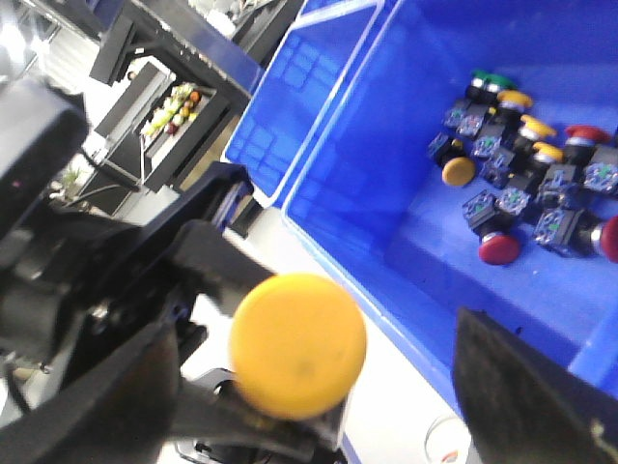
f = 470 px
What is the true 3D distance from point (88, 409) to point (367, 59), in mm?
~545 mm
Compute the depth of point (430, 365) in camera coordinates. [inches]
~11.6 in
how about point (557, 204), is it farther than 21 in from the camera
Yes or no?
no
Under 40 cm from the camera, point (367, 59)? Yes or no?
no
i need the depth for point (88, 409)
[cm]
~7.6 cm
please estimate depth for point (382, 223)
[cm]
~63.7 cm
